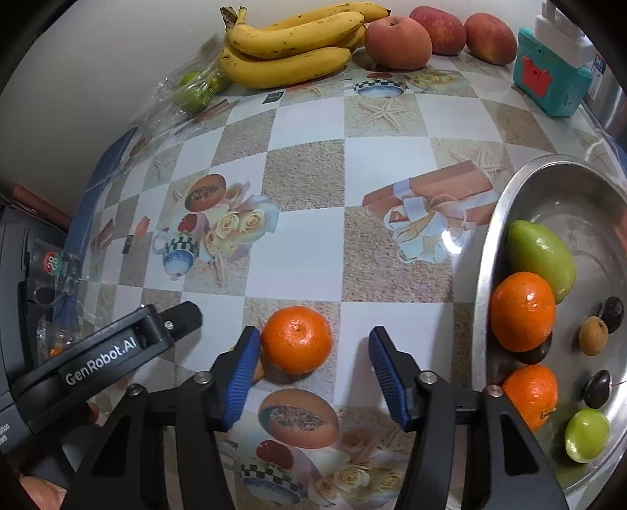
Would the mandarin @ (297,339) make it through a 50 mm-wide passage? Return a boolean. true
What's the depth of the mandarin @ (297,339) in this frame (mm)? 115
